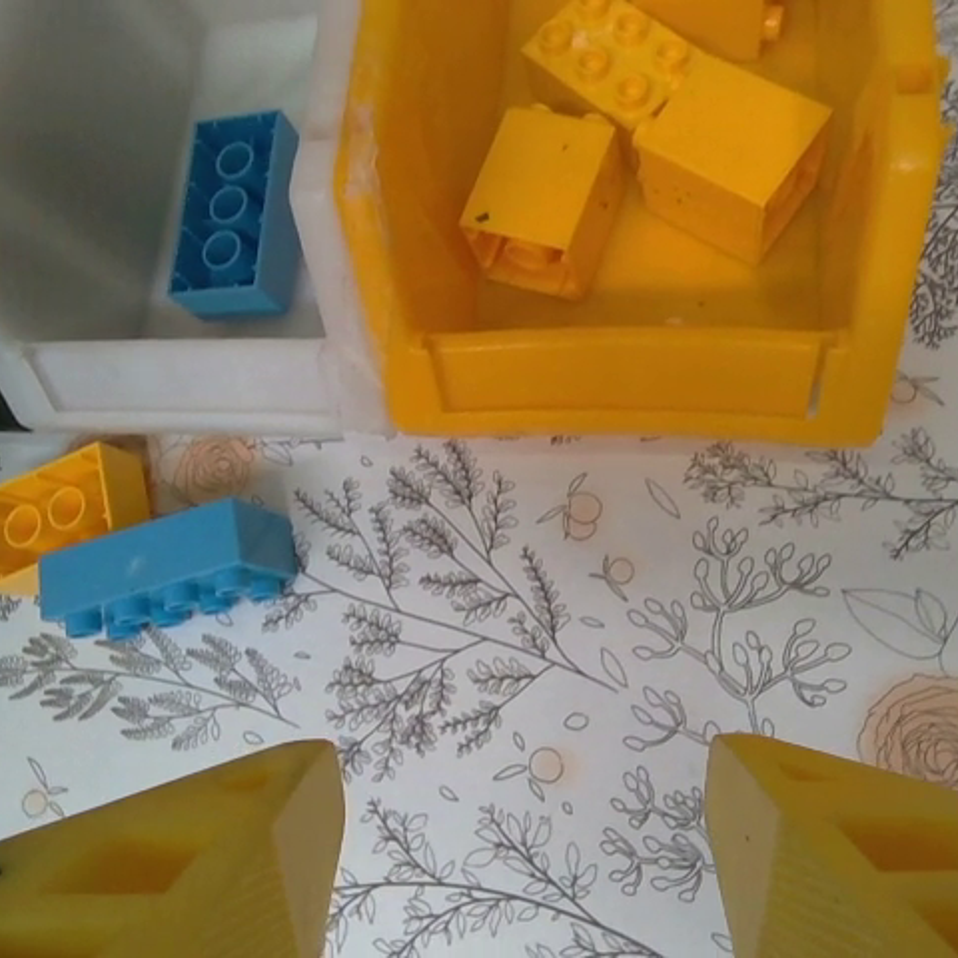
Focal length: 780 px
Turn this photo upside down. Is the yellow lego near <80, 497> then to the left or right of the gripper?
right
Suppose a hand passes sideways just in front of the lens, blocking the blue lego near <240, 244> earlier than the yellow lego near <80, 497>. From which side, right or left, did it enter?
right
